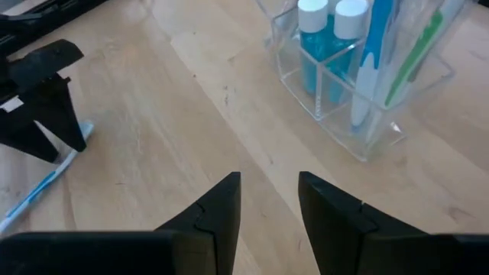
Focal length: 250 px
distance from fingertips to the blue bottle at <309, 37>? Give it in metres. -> 0.139 m
